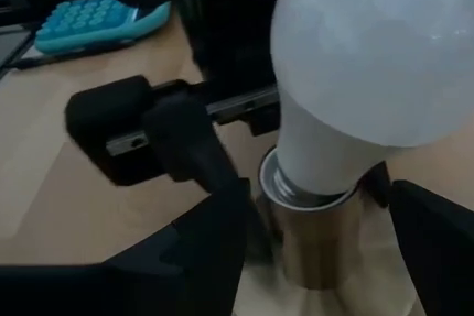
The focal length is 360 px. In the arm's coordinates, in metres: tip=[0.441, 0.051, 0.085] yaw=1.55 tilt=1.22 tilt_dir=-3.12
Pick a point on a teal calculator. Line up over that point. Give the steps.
Teal calculator: pixel (92, 22)
Spot straight below the gripper: (319, 190)
Error right in the image ≈ -0.238 m
Error up in the image ≈ 0.312 m
Image right, in the arm's axes = (cos(yaw), sin(yaw)) = (cos(1.55), sin(1.55)) = (0.021, 1.000)
Image up, in the arm's axes = (-sin(yaw), cos(yaw)) = (-1.000, 0.021)
Move = error right × image right + error up × image up = -0.238 × (0.021, 1.000) + 0.312 × (-1.000, 0.021) = (-0.317, -0.231) m
Goal = tip + move = (0.441, 0.051) + (-0.317, -0.231) = (0.124, -0.180) m
Length of the move = √((-0.317)² + (-0.231)²) = 0.392 m
Already lined up (within 0.02 m)? 0.392 ≥ 0.02, so no
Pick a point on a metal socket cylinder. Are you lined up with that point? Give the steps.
Metal socket cylinder: pixel (315, 218)
Spot straight below the gripper: (319, 190)
Error right in the image ≈ -0.003 m
Error up in the image ≈ 0.014 m, after correcting for the viewing angle (in raw pixels, the point is below the landing spot)
Image right, in the arm's axes = (cos(yaw), sin(yaw)) = (cos(1.55), sin(1.55)) = (0.021, 1.000)
Image up, in the arm's axes = (-sin(yaw), cos(yaw)) = (-1.000, 0.021)
Move = error right × image right + error up × image up = -0.003 × (0.021, 1.000) + 0.014 × (-1.000, 0.021) = (-0.014, -0.003) m
Goal = tip + move = (0.441, 0.051) + (-0.014, -0.003) = (0.427, 0.048) m
Length of the move = √((-0.014)² + (-0.003)²) = 0.014 m
Lined up (within 0.02 m)? 0.014 < 0.02, so yes
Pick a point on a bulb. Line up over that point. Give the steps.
Bulb: pixel (388, 42)
Spot straight below the gripper: (319, 190)
Error right in the image ≈ 0.017 m
Error up in the image ≈ -0.002 m
Image right, in the arm's axes = (cos(yaw), sin(yaw)) = (cos(1.55), sin(1.55)) = (0.021, 1.000)
Image up, in the arm's axes = (-sin(yaw), cos(yaw)) = (-1.000, 0.021)
Move = error right × image right + error up × image up = 0.017 × (0.021, 1.000) + (-0.002) × (-1.000, 0.021) = (0.002, 0.017) m
Goal = tip + move = (0.441, 0.051) + (0.002, 0.017) = (0.443, 0.068) m
Length of the move = √(0.002² + 0.017²) = 0.017 m
Already lined up (within 0.02 m)? 0.017 < 0.02, so yes
